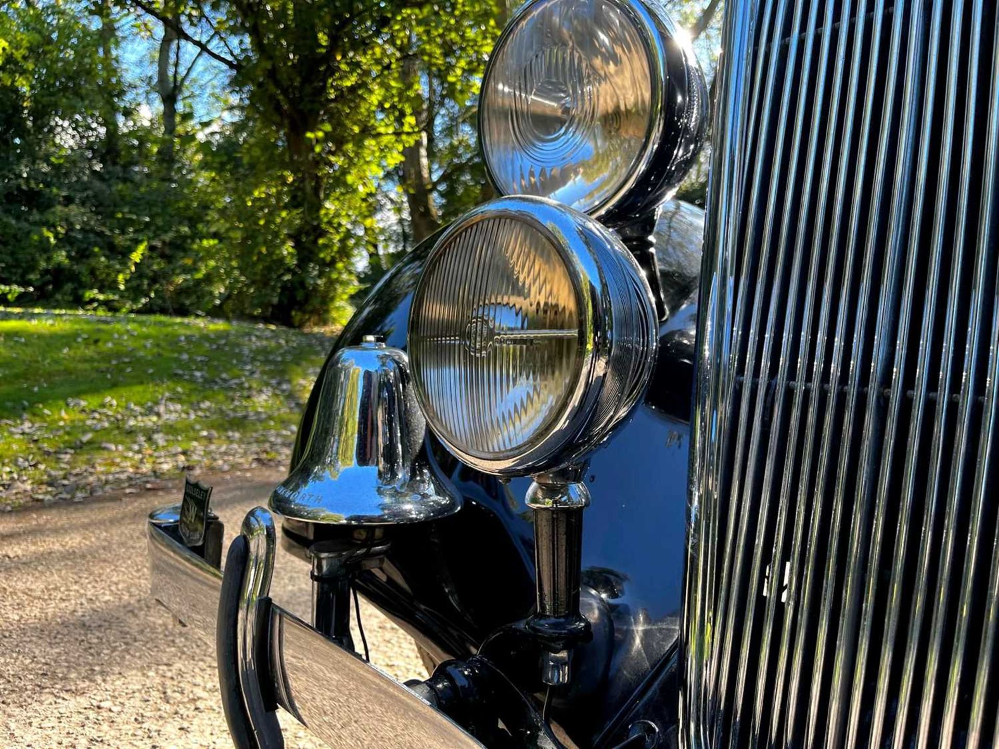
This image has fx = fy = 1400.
**Do you think the round headlamp lens at (497,337) or the chrome bell is closer to the camera?
(A) the round headlamp lens
(B) the chrome bell**
A

**Can you tell how far the headlamp chrome rim at (599,336) is from the camera?
(A) 92.6 centimeters
(B) 46.1 centimeters**
A

**Between the point at (983,265) and the point at (996,171), how far is it?
(A) 3.0 centimeters
(B) 9.7 centimeters
(C) 1.6 centimeters
(D) 5.4 centimeters**
D

**The point at (663,446) or the point at (794,492), farther from camera?
(A) the point at (663,446)
(B) the point at (794,492)**
A

**what is distance between the round headlamp lens at (497,337) and the point at (663,446)
(A) 10.6 centimeters
(B) 23.1 centimeters
(C) 4.9 centimeters**
B

